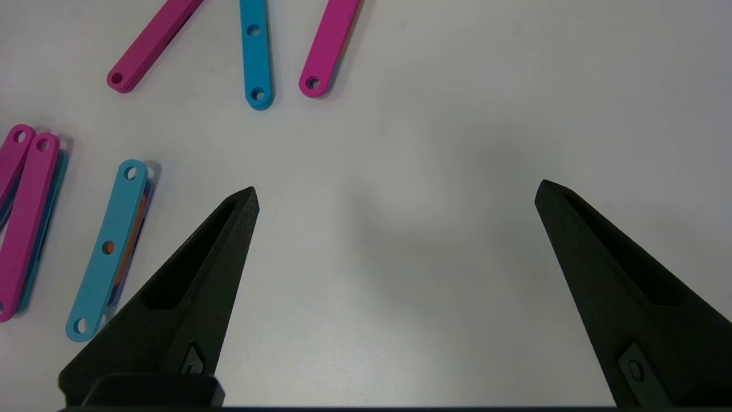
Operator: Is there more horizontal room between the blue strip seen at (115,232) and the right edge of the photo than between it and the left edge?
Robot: Yes
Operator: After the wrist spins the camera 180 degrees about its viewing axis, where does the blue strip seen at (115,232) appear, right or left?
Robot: Right
